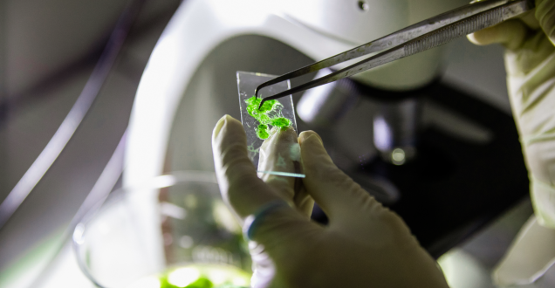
Operator: Kindly provide the distance between the spot at (275, 79) and the algae sample at (266, 115).
Robot: 1.9 centimeters
Operator: Say the depth of the algae sample at (266, 115).
[a] 37.2 centimeters
[b] 8.9 centimeters
[c] 18.2 centimeters
Robot: [c]
Operator: Distance of the spot at (264, 172) from the lens?
[a] 126.9 centimeters
[b] 17.2 centimeters
[c] 65.2 centimeters
[d] 33.5 centimeters
Robot: [b]
Operator: Distance from camera: which is greater, the spot at (275, 79) or the spot at (79, 49)?
[a] the spot at (275, 79)
[b] the spot at (79, 49)
Robot: [b]
Operator: Is the gap between the camera and the spot at (185, 24) smaller than 10 centimeters?
[a] No
[b] Yes
Robot: [a]
Operator: Estimate the distance that separates the spot at (185, 24) and the spot at (79, 49).
[a] 7.2 centimeters
[b] 31.8 centimeters
[c] 66.9 centimeters
[d] 15.2 centimeters
Robot: [a]
